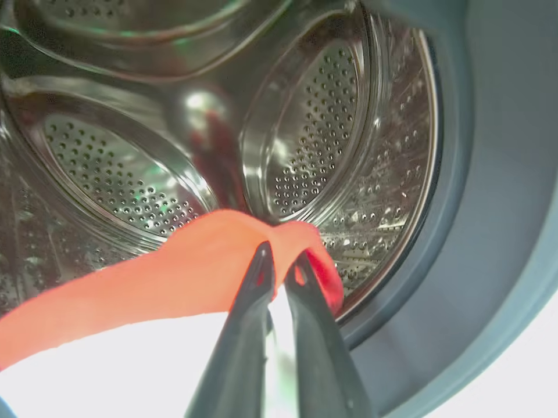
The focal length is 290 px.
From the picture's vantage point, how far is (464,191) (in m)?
0.114

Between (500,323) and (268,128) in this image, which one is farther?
(268,128)

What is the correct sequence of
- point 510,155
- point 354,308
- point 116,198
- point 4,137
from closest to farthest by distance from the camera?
point 510,155 → point 354,308 → point 4,137 → point 116,198

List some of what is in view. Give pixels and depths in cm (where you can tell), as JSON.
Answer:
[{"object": "clothes", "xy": [179, 272]}, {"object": "gasket", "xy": [489, 175], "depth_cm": 10.3}]

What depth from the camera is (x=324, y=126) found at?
1.320 ft

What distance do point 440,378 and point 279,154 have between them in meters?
0.359

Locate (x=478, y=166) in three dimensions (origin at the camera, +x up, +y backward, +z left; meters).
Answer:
(0.016, -0.105, -0.075)

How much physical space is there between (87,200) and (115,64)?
224mm

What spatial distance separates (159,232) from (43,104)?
0.829ft

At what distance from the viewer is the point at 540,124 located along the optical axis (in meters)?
0.083

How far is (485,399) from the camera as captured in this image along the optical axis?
17.1 cm

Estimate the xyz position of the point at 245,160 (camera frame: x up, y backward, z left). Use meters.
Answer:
(0.075, -0.449, 0.051)

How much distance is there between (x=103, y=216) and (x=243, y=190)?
247mm

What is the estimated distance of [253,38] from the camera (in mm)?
364

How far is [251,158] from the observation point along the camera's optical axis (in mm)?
447

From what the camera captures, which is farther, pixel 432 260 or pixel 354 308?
pixel 354 308

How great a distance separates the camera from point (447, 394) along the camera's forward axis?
149 mm

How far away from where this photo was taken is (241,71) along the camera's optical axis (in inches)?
15.28
